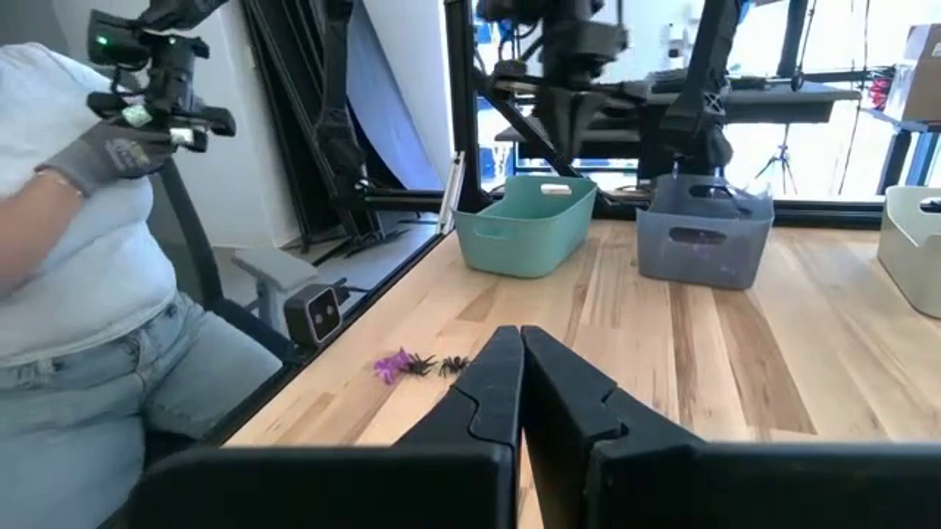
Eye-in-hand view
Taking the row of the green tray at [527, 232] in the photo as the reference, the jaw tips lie below it.
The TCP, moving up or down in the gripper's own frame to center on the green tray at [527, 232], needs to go 4 inches down.
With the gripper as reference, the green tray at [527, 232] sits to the right.
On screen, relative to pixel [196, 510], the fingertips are higher.
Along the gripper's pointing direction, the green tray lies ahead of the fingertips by 16 inches.
